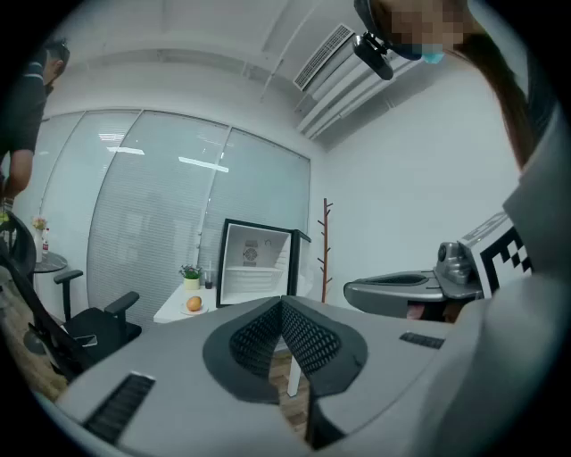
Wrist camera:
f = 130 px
> the depth at the point at (x=382, y=117)?
Options: 1.10 m | 1.78 m
1.10 m
> Tell me: the point at (x=310, y=115) or the point at (x=299, y=278), which is nearer the camera?
Options: the point at (x=299, y=278) | the point at (x=310, y=115)
the point at (x=299, y=278)
> Guess how far the point at (x=340, y=261) is from the lens.
Options: 1.34 m | 0.72 m | 2.51 m
1.34 m
> Tell me the distance between the camera and the point at (x=275, y=185).
Options: 1.39 m | 2.81 m | 0.69 m | 0.34 m
1.39 m
